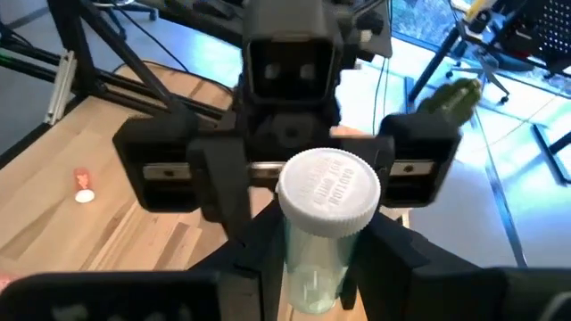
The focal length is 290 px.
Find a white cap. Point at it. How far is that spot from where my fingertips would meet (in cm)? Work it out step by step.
Where the fingertips would meet: pixel (319, 209), depth ≈ 10.9 cm
White cap: pixel (327, 183), depth ≈ 7.9 cm
Forward = object depth − fingertip depth = 7.9 − 10.9 = -3.0 cm
Right of the fingertips ≈ -0.1 cm
Down from the fingertips ≈ -1.2 cm
Total distance = √(forward² + right² + down²) = √((-3.0)² + (-0.1)² + (-1.2)²) = 3.2 cm
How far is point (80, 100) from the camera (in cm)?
62.5
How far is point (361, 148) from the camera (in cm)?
16.3
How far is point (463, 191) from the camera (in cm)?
207.0
